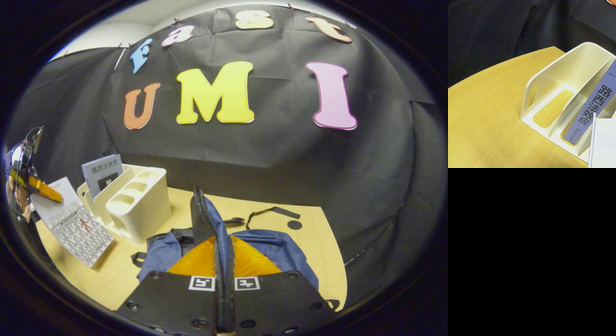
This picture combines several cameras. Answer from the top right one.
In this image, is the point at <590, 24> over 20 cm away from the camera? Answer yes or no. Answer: Yes.
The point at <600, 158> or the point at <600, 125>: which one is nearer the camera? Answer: The point at <600, 158> is closest.
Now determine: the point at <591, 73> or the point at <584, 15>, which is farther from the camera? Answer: The point at <584, 15> is the farther one.
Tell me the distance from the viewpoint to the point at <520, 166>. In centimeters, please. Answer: The camera is 25.7 cm from the point at <520, 166>.
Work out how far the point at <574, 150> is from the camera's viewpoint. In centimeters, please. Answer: 29.0 cm, roughly.
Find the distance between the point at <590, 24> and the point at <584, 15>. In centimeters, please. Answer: I'd say 5.6 cm.
